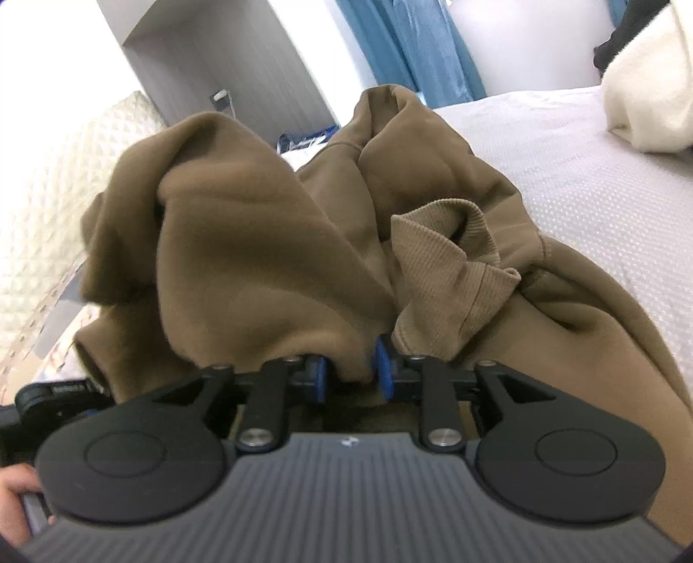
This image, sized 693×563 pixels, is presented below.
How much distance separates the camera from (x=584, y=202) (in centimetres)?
25.1

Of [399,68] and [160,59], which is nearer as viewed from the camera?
[160,59]

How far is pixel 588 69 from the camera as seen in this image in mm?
1349

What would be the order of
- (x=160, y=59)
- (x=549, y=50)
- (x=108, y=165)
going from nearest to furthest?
1. (x=108, y=165)
2. (x=160, y=59)
3. (x=549, y=50)

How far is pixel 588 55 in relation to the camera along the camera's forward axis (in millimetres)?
1279

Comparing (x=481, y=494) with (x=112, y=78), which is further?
(x=112, y=78)

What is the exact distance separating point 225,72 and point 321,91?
48.5 centimetres

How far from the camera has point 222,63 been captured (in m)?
1.175

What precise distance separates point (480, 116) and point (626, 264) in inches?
16.93

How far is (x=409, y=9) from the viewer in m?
0.965

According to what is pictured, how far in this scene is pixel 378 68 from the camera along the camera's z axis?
69.50 inches

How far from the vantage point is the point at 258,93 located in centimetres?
126.6

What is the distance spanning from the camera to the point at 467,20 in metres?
1.439

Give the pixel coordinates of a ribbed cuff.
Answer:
(438,277)

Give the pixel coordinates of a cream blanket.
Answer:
(650, 95)

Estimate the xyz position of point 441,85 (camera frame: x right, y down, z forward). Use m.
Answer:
(0.389, -0.821, 1.218)

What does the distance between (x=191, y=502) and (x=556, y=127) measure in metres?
0.536

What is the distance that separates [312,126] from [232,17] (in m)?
0.656

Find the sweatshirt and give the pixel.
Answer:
[243,243]

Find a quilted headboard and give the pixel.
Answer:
[43,195]

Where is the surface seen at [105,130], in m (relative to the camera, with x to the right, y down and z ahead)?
(-0.859, -0.487, 0.789)
